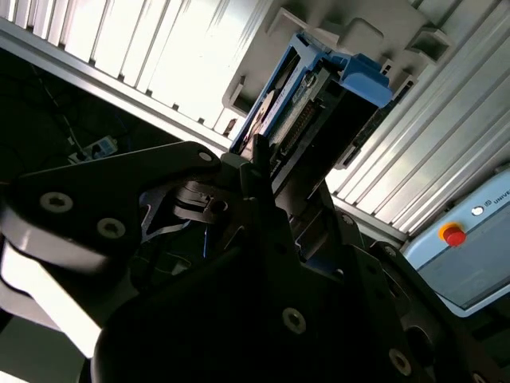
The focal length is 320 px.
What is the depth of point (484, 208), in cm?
47.6
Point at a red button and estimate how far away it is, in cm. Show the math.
Pixel: (454, 235)
Endpoints: (447, 229), (461, 243)
Apparent span = √((461 − 447)² + (243 − 229)²) = 20 px
Physical span ≈ 3.1 cm
Depth = focal length × physical span ÷ apparent span = 320 × 3.1 ÷ 20 = 49.6 cm
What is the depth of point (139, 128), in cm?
130.4
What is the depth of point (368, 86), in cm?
11.5
